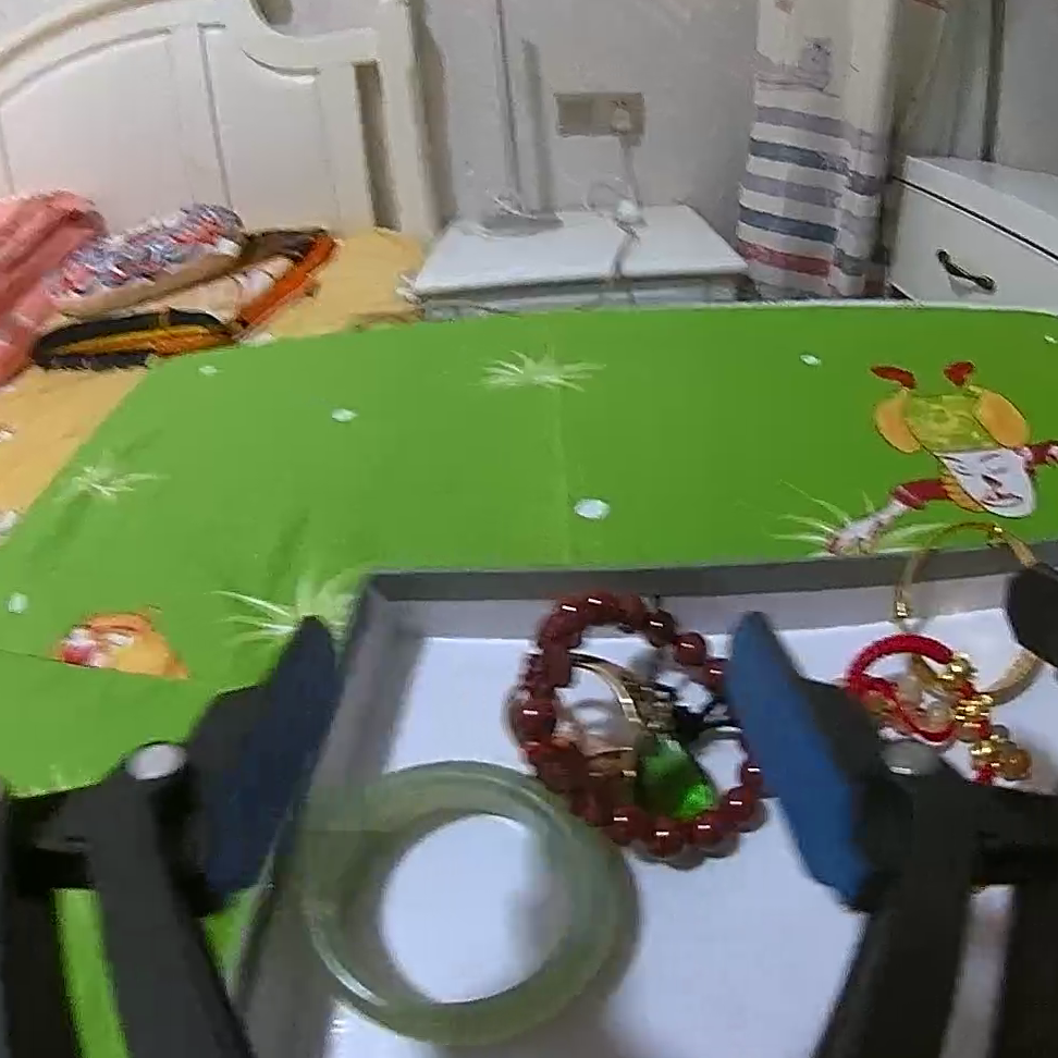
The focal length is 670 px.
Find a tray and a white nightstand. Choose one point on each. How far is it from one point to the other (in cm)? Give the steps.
Tray: at (685, 986), depth: about 12.2 cm
White nightstand: at (678, 263), depth: about 100.3 cm
Offset in the image plane: about 46.8 cm
Depth offset = 100.3 - 12.2 = 88.1 cm
Total distance = sqrt(offset in the image plane^2 + depth offset^2) = sqrt(46.8^2 + 88.1^2) = 99.8 cm
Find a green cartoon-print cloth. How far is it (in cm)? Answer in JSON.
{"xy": [231, 504], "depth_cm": 30.0}
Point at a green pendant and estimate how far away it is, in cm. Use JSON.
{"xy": [678, 789], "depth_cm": 15.5}
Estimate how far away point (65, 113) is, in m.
1.111
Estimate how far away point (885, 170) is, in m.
0.778
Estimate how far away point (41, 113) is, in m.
1.100
